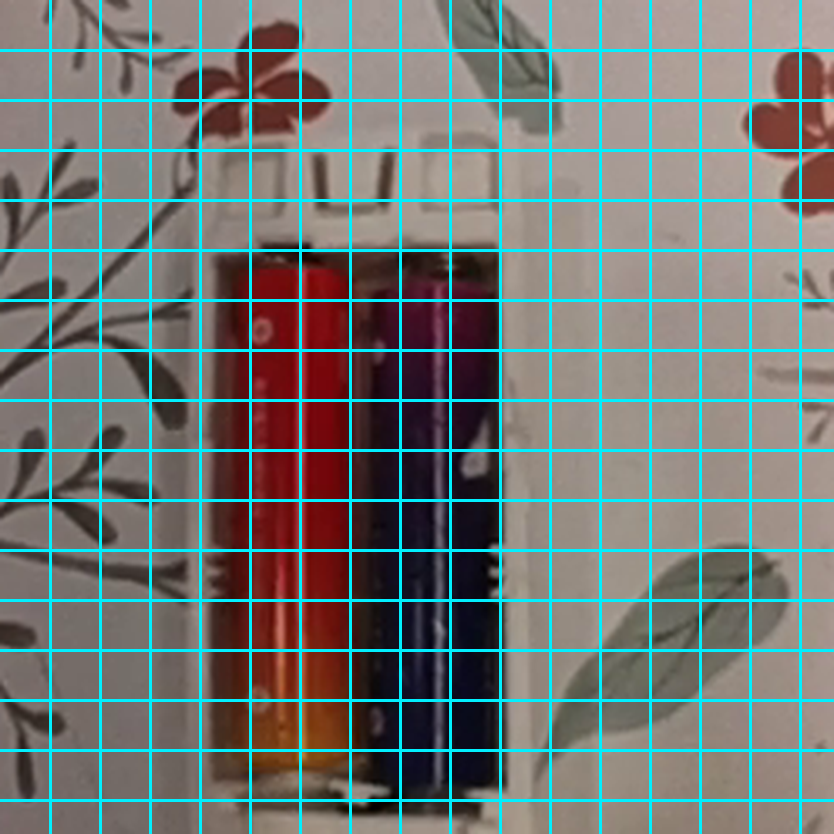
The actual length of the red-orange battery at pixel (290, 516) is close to 0.043 metres.
